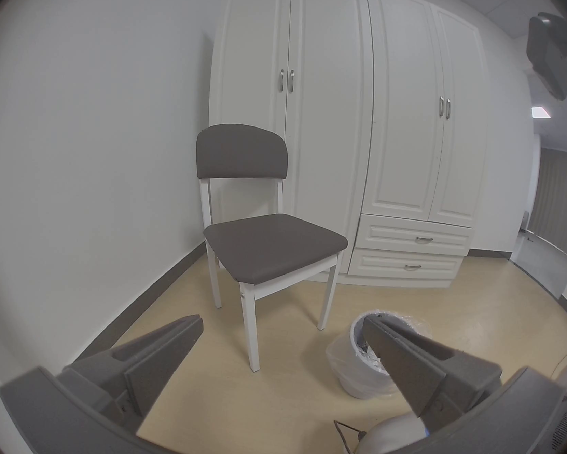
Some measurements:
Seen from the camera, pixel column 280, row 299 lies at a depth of 87 centimeters.
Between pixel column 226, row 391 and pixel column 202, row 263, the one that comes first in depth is pixel column 226, row 391.
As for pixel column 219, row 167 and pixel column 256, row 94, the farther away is pixel column 256, row 94.
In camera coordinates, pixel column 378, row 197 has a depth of 81 centimeters.
